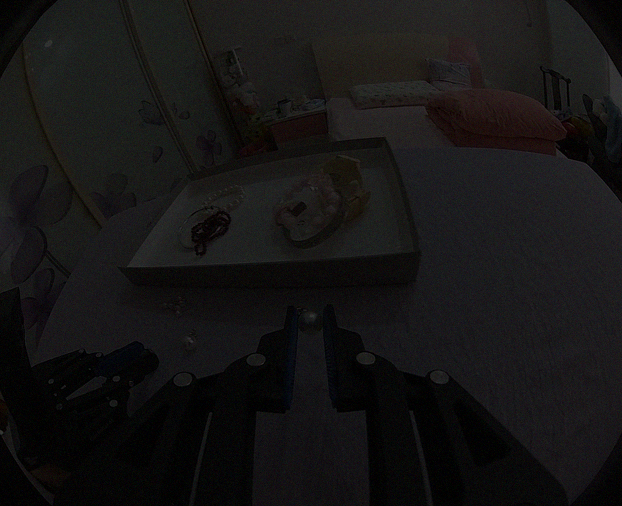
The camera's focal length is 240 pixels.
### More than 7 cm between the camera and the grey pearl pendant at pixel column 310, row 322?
yes

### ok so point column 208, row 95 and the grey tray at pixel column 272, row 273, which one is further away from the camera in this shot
point column 208, row 95

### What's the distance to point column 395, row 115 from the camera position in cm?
121.5 cm

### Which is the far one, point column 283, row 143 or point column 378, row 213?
point column 283, row 143

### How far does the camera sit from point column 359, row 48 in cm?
135.8 cm

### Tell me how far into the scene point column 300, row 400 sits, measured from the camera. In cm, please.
12.9 cm

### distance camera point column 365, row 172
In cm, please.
28.2 cm

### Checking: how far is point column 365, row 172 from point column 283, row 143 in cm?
170.2 cm

